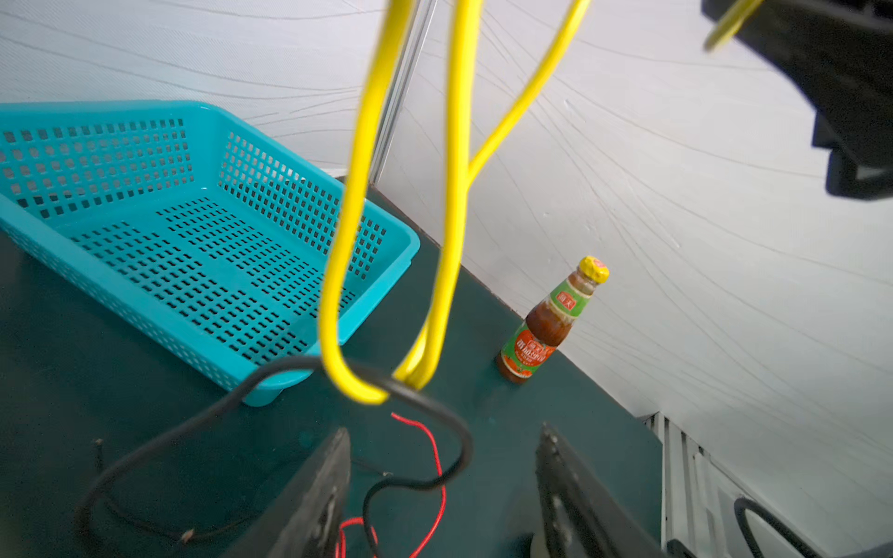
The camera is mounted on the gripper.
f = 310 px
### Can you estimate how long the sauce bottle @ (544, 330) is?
18.9 cm.

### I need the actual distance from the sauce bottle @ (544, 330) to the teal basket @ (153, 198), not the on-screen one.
51.0 cm.

